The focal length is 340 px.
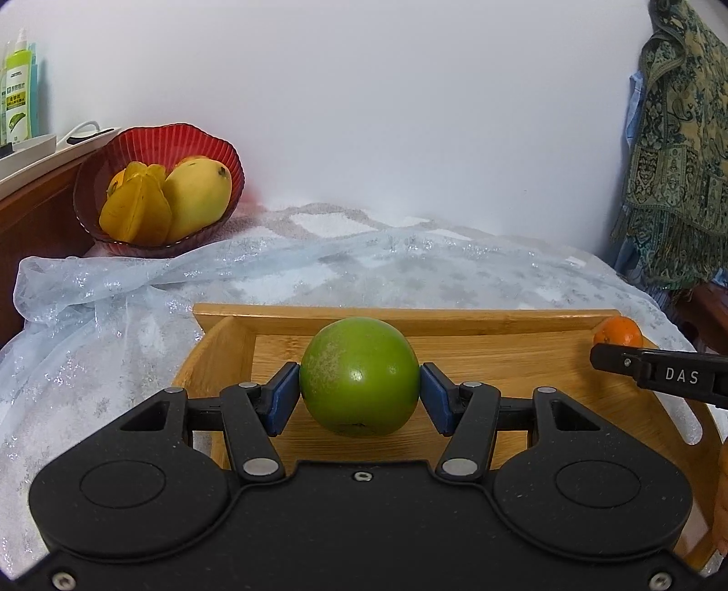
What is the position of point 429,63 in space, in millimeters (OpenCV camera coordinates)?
(99, -330, 417)

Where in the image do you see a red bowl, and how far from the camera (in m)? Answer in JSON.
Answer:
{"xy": [181, 135], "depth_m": 0.384}

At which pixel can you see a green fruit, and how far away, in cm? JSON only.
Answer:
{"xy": [360, 375], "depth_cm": 12.4}

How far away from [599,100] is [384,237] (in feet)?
1.65

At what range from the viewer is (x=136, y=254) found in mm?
276

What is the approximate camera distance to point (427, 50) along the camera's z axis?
1.330 ft

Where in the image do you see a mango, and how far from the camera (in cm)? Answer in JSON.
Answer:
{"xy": [197, 196], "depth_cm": 30.5}

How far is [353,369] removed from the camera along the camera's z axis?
0.12 meters

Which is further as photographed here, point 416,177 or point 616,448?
point 416,177

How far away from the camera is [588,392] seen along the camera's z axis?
0.21 meters

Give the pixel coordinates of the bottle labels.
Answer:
(18, 100)

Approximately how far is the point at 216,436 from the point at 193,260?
172 millimetres

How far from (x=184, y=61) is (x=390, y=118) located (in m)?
0.33

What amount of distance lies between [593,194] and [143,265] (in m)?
0.74

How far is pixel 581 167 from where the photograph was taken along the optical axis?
521 millimetres

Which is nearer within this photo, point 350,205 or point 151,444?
point 151,444

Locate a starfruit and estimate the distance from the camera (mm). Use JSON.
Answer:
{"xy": [136, 209], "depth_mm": 264}

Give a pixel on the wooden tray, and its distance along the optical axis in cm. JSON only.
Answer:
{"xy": [455, 316], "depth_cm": 24.0}

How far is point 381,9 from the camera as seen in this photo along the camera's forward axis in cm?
36.4

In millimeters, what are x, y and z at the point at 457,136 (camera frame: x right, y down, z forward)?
(150, -237, 485)

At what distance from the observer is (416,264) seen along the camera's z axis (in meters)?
0.36

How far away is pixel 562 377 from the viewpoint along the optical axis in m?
0.22
